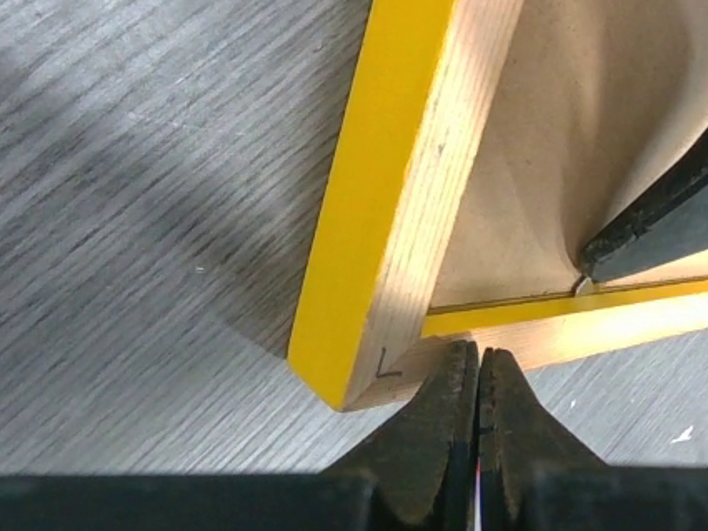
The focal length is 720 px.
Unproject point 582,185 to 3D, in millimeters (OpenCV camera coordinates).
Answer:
(54, -19, 166)

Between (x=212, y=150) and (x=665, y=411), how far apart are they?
0.25 metres

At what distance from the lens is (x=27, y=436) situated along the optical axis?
12.4 cm

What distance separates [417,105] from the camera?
11.5 cm

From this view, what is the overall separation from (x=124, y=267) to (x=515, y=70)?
7.9cm

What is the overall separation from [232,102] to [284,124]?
10 mm

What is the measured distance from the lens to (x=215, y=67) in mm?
114

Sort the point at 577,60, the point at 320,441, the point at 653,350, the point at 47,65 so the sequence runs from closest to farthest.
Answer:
1. the point at 47,65
2. the point at 577,60
3. the point at 320,441
4. the point at 653,350

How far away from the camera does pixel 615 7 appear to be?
0.484 ft

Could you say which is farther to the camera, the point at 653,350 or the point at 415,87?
the point at 653,350

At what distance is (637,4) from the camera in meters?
0.15

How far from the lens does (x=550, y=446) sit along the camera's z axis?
8.6cm

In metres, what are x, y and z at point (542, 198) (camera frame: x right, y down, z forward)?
(0.043, -0.015, 0.160)

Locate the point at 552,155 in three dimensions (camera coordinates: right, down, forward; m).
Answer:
(0.044, -0.025, 0.156)

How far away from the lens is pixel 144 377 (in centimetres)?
13.2

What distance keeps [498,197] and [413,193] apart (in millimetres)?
37

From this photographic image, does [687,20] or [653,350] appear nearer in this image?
[687,20]

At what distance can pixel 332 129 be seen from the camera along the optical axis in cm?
13.0

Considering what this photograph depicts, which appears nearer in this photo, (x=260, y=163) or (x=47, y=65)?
(x=47, y=65)

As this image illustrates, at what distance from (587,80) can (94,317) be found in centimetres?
10.7

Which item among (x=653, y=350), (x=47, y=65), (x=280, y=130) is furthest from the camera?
(x=653, y=350)

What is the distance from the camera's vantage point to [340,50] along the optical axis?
0.408 feet

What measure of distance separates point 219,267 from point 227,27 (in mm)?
40
